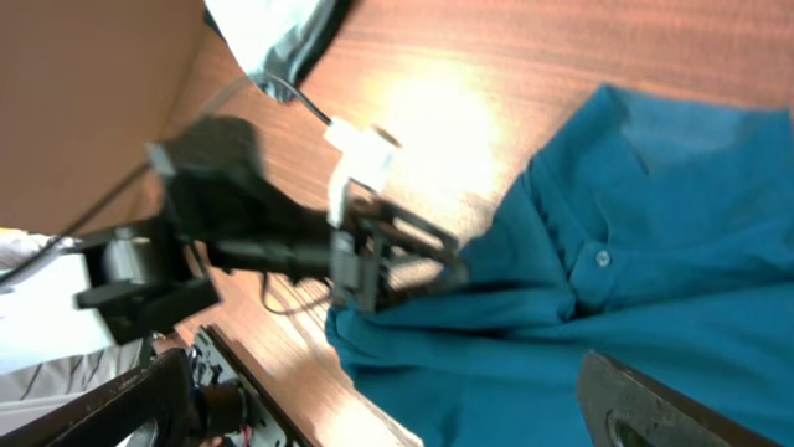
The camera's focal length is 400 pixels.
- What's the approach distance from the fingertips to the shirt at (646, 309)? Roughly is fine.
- 7 inches
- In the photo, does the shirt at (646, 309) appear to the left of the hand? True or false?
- False
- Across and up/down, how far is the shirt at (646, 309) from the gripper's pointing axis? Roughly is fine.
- Right: 7 inches; down: 4 inches
